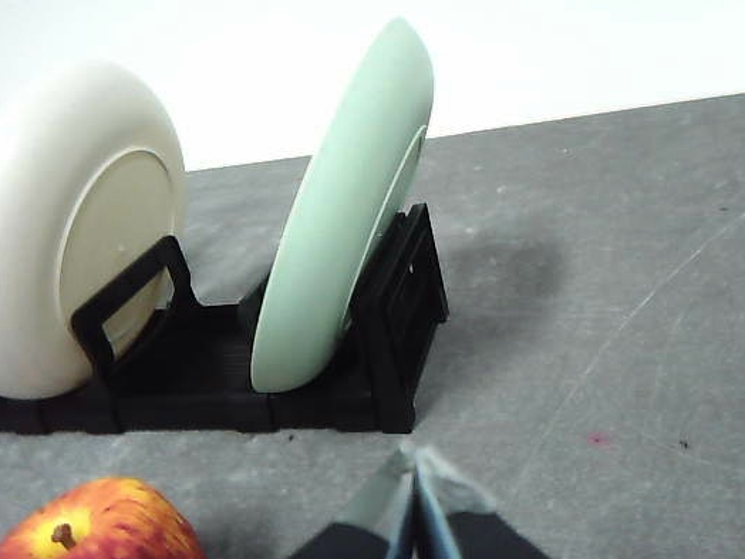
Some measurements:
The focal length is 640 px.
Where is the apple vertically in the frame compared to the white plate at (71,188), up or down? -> down
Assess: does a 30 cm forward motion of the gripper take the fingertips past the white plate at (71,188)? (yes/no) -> Yes.
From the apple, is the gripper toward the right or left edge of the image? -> right
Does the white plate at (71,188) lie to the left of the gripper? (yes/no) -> Yes.
